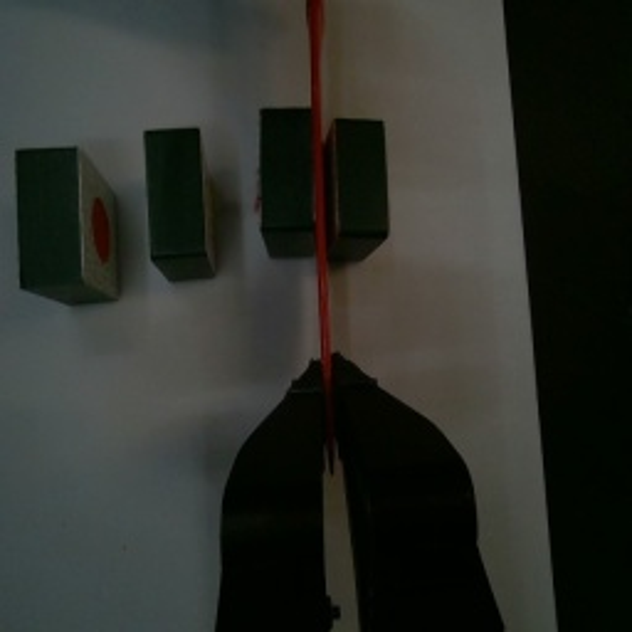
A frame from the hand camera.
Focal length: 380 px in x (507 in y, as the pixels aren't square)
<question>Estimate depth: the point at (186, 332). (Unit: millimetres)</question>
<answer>~146 mm</answer>
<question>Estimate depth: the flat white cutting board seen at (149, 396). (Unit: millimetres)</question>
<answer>~144 mm</answer>
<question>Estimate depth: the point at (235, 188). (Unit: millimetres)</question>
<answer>~151 mm</answer>
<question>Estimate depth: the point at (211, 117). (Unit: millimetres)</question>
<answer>~151 mm</answer>
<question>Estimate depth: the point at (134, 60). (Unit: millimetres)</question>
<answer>~148 mm</answer>
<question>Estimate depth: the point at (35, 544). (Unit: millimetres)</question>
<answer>~136 mm</answer>
